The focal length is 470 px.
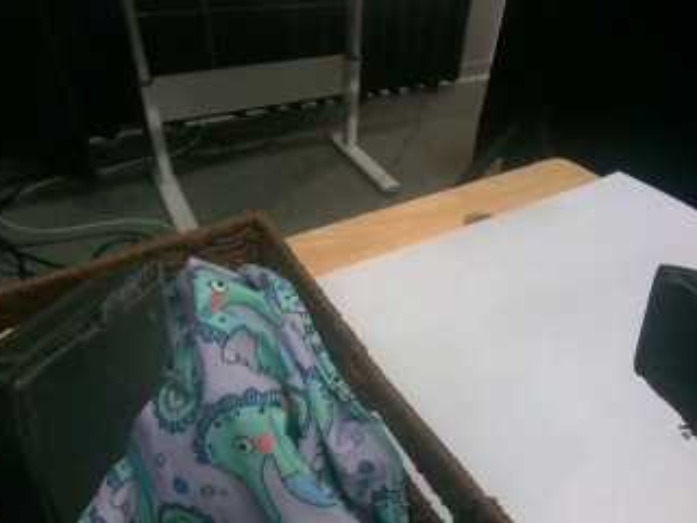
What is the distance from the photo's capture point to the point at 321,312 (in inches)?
11.00

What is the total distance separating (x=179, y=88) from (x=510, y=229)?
4.639 ft

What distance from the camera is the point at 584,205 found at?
596 mm

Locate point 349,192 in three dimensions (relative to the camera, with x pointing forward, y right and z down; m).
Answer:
(1.781, 0.005, -0.257)

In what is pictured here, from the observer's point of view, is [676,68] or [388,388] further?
[676,68]

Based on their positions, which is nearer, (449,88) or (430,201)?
(430,201)

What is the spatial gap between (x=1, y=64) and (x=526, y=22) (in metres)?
1.555

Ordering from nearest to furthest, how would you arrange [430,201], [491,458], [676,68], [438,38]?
[491,458]
[430,201]
[676,68]
[438,38]

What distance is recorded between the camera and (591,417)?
356 mm

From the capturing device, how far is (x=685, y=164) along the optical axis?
1.041 meters

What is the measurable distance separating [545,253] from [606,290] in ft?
0.241

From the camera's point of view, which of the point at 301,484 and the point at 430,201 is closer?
the point at 301,484

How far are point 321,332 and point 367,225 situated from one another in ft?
1.019

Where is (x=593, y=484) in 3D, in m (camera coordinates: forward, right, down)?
(0.315, 0.166, 0.152)

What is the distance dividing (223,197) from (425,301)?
141.7 cm

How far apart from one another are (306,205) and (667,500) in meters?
1.492

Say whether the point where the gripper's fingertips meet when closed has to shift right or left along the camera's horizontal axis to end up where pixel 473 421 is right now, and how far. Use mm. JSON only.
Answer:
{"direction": "right", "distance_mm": 81}

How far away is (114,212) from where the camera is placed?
1.641 meters

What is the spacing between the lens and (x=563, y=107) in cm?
143.9

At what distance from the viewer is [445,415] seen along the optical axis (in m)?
0.352

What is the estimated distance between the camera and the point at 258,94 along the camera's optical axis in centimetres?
176.4

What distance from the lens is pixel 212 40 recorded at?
173.5 cm

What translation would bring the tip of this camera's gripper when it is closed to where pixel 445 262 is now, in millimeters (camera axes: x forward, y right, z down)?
(380, 89, -7)

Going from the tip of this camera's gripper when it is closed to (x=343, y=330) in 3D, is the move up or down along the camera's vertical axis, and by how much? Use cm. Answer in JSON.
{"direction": "down", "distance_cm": 3.0}

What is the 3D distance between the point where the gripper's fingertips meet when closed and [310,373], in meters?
0.143

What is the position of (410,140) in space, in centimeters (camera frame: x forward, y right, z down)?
(216.2, 28.5, -55.3)

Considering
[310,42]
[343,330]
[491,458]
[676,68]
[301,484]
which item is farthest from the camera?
[310,42]
